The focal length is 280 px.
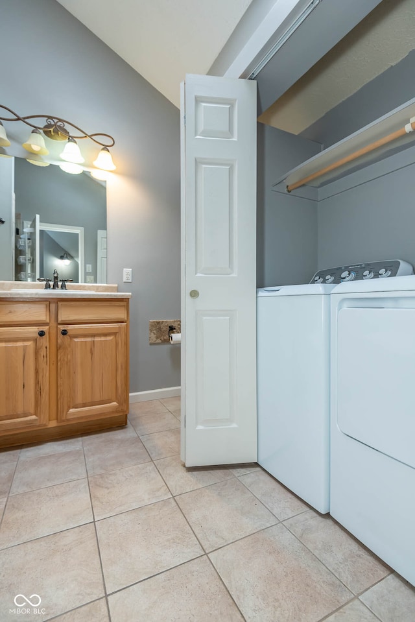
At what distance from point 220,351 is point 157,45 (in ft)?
7.65

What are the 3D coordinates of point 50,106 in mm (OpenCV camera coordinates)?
(-1160, -1507, 2055)

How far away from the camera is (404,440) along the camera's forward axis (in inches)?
32.1

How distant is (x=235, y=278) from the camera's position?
1429 mm

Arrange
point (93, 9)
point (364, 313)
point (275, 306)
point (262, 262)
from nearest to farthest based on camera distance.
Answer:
1. point (364, 313)
2. point (275, 306)
3. point (262, 262)
4. point (93, 9)

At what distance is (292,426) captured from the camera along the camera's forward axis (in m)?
1.22

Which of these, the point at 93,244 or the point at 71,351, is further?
the point at 93,244

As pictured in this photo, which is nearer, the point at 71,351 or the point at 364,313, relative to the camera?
the point at 364,313

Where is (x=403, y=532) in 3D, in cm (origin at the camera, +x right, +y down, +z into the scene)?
(58, 65, 82)

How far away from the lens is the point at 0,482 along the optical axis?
1.32 meters

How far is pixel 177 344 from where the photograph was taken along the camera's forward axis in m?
2.54

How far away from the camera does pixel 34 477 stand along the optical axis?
1.36 metres

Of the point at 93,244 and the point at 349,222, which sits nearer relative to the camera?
the point at 349,222

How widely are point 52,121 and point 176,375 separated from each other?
2.22 metres

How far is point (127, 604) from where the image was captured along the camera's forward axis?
76cm

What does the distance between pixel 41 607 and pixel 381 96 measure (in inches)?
104

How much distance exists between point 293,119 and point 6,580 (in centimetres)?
275

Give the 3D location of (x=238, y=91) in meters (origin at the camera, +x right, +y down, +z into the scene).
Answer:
(0.15, -1.10, 1.40)

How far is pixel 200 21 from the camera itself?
71.8 inches

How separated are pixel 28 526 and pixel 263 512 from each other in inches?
35.4

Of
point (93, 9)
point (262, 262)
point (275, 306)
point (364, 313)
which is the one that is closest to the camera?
point (364, 313)

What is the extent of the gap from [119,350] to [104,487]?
2.68 feet

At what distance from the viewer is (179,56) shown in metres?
2.09
